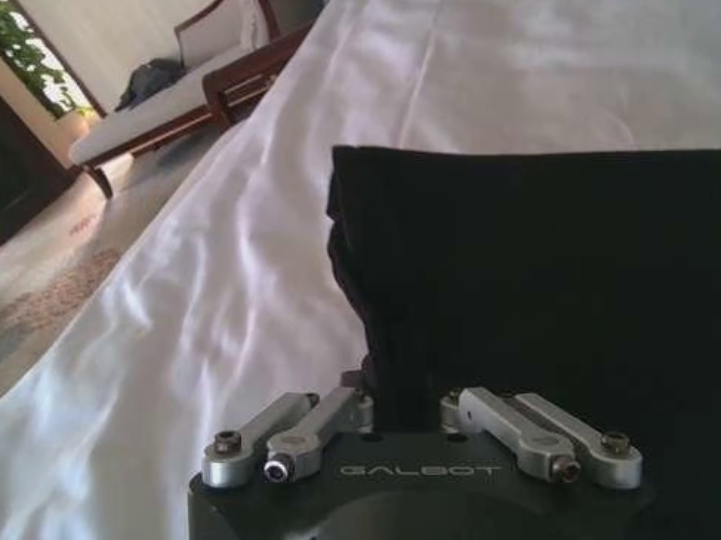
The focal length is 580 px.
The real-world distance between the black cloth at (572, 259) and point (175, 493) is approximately 0.239 metres.
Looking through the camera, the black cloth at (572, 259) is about 0.262 metres away.
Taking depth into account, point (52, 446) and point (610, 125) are 0.443 metres apart.
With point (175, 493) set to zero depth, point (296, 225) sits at 0.185 metres.
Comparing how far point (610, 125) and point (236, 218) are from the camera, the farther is point (236, 218).
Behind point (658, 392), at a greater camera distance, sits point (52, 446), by 0.189 metres.
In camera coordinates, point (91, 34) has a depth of 3.812 metres.
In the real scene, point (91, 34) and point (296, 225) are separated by 4.038 metres, point to point.
